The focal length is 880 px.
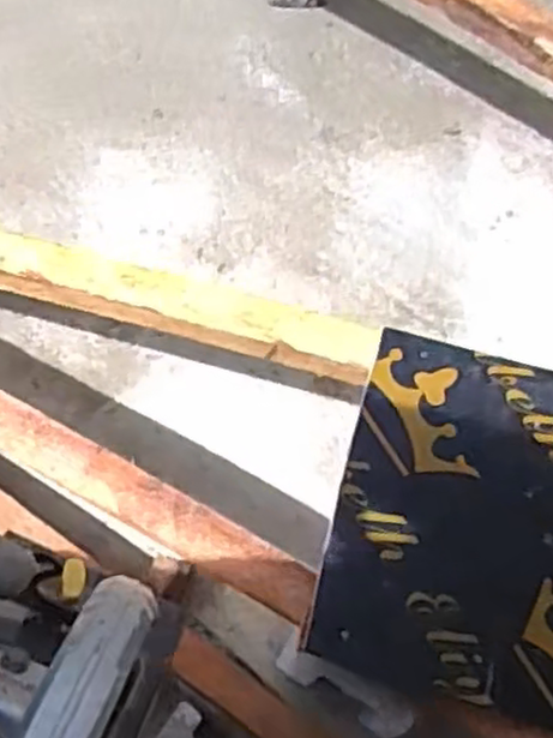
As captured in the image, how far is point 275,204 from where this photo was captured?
1.142 meters

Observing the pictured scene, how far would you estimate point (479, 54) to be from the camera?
1212 millimetres

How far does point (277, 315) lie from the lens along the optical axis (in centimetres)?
82.3

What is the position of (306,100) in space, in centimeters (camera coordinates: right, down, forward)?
(3.5, -36.0, 119.4)

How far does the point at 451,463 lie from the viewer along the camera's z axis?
778 mm

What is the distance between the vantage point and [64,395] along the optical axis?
1.063 metres

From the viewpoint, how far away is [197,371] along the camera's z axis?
1.065 meters

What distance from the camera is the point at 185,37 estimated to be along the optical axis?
121.6 cm

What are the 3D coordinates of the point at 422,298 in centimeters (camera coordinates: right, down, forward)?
(17.7, -8.7, 111.7)

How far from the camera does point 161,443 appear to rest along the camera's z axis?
1046 mm

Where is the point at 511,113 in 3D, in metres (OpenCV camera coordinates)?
(0.309, -0.341, 1.218)

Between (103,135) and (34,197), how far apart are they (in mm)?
128

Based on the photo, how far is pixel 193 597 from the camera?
973mm
